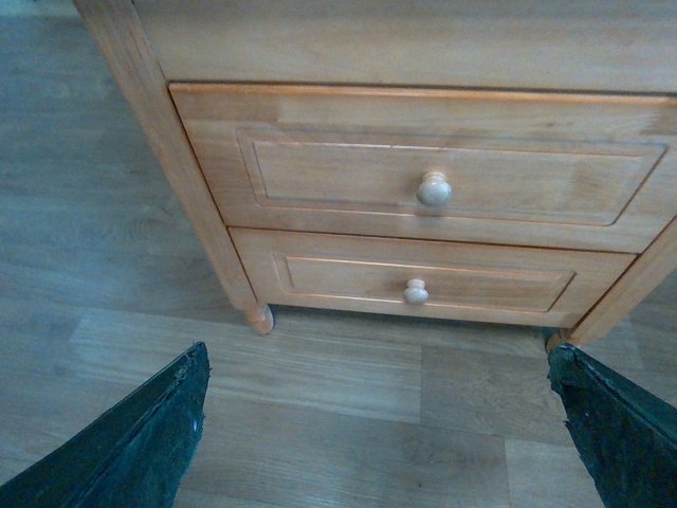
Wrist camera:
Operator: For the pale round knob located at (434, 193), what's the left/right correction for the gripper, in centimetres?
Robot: right: 6.2
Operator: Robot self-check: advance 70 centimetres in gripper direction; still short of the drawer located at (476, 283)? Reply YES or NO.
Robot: NO
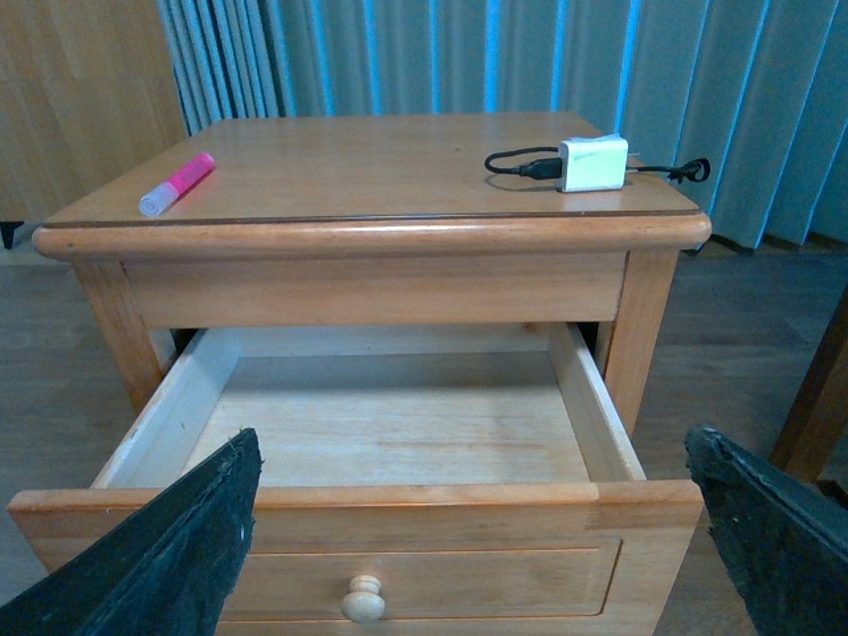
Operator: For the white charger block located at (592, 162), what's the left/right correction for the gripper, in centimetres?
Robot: right: 12.0
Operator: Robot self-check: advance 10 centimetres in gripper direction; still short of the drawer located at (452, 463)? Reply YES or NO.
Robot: YES
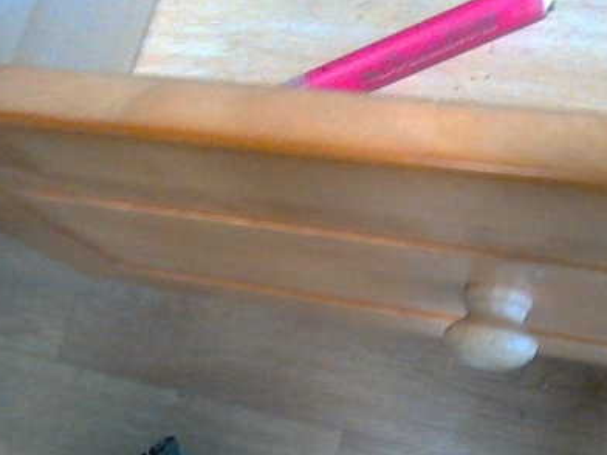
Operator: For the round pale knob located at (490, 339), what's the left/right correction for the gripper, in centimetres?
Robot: right: 2.3
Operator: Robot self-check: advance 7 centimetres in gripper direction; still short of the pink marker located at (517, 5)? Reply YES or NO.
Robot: YES
